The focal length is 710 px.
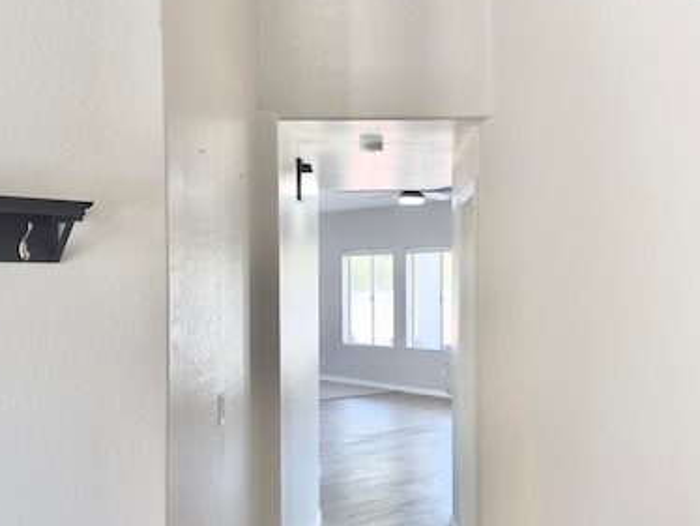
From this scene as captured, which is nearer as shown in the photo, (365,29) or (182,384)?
(182,384)

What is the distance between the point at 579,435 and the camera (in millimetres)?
2864

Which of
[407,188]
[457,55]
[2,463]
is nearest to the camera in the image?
[2,463]

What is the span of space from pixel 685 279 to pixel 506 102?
109cm

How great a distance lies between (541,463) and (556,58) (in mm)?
1693

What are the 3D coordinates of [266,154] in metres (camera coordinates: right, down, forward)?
(-0.37, -0.49, 3.25)

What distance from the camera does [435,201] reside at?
9.80m

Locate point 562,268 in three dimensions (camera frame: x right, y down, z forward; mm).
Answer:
(876, 25, 2924)

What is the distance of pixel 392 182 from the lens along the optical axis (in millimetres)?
5220

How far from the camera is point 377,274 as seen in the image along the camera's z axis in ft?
36.0

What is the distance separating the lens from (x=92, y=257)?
1.89 meters

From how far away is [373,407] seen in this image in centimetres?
938

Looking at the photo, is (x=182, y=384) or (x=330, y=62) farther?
(x=330, y=62)

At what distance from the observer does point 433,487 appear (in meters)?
5.54

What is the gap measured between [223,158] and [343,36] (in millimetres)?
980

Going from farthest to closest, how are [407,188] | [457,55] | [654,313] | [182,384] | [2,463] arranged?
[407,188]
[457,55]
[654,313]
[182,384]
[2,463]

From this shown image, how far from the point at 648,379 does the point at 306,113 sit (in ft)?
6.06

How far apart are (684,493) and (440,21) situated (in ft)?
7.20

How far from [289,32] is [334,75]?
11.3 inches

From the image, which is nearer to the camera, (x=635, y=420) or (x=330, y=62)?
(x=635, y=420)

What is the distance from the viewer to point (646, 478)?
8.77ft

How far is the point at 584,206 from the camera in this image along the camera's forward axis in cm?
286

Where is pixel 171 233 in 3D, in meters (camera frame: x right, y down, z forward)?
(-0.50, -0.08, 2.03)
